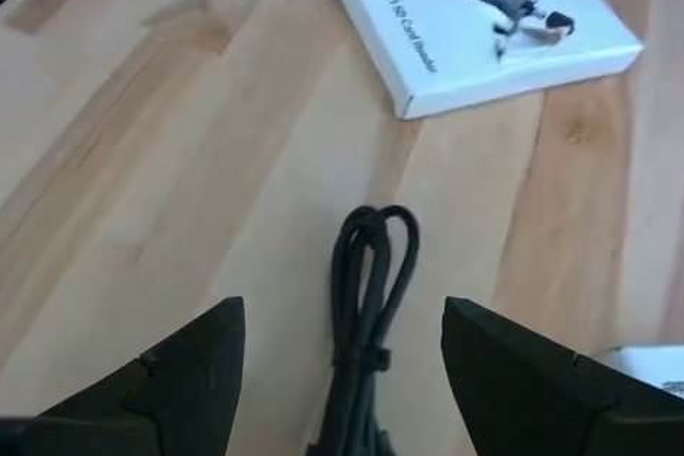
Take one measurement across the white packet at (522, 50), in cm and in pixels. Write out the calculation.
True span ≈ 12.2 cm
Edge pixels: (366, 50), (641, 50)
Apparent span = 641 - 366 = 275 px
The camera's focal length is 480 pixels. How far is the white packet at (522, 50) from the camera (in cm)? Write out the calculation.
Depth = focal length × true span / apparent span = 480 × 12.2 / 275 = 21.3 cm
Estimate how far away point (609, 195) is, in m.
0.188
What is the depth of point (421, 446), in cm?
14.1
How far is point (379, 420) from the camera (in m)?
0.143
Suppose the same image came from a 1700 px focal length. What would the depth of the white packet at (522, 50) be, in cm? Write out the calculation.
Depth = focal length × true span / apparent span = 1700 × 12.2 / 275 = 75.4 cm
